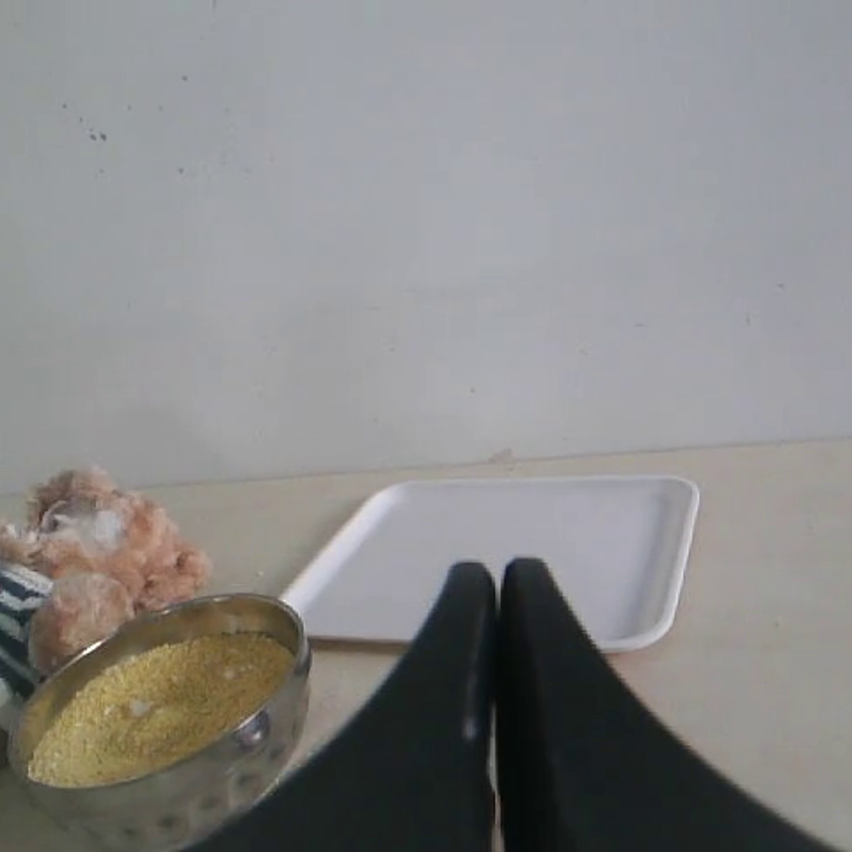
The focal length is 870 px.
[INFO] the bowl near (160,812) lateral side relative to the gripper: Left.
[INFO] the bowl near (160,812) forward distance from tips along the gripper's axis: 191 mm.
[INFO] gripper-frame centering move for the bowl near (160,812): Left 143 mm and down 229 mm.
